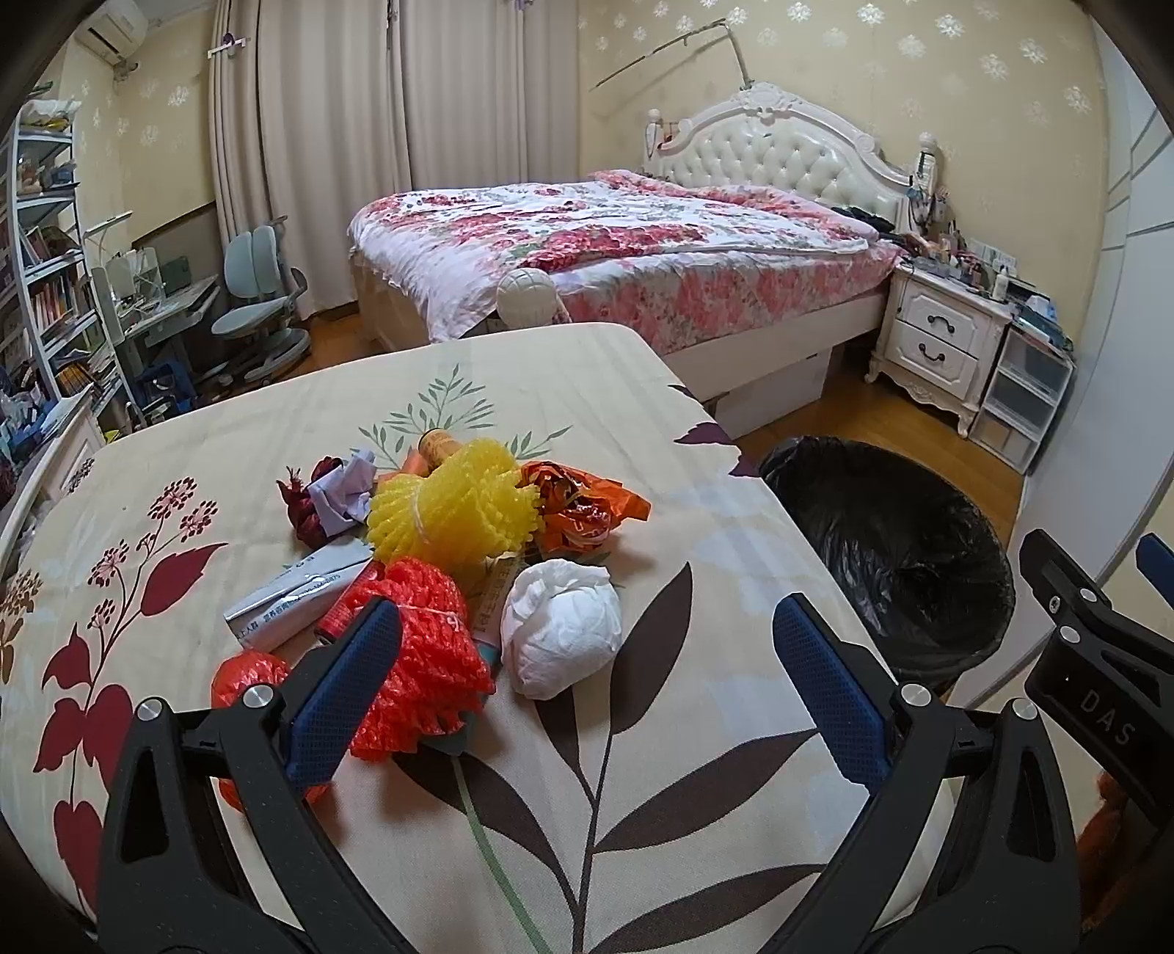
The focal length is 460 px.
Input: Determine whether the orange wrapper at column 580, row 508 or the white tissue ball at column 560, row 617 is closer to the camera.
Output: the white tissue ball
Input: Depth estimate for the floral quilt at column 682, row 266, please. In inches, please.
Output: 31.8 in
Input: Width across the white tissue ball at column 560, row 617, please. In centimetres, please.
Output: 4.4 cm
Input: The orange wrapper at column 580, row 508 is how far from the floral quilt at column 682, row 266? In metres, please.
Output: 0.766 m
